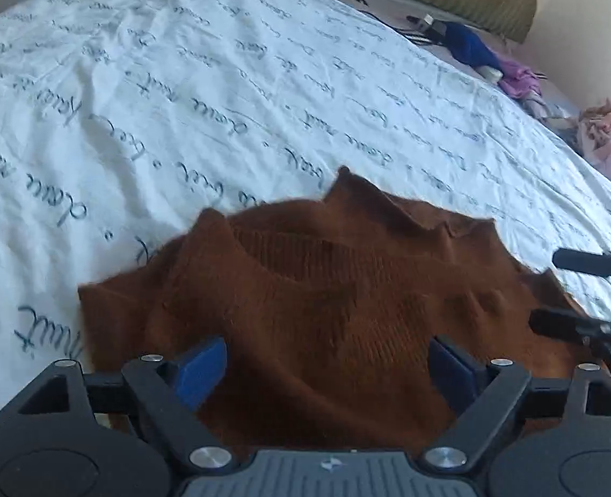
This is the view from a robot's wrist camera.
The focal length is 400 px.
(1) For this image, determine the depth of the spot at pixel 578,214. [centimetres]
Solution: Roughly 49.0 centimetres.
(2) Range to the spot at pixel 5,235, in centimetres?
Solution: Roughly 17.0 centimetres.
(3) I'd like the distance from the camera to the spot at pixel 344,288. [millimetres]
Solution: Roughly 235 millimetres.
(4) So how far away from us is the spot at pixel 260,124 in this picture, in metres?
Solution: Roughly 0.305 metres.
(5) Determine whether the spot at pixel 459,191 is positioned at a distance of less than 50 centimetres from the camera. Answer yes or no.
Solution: Yes.
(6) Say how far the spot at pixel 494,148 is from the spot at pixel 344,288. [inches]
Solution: Roughly 14.7 inches.
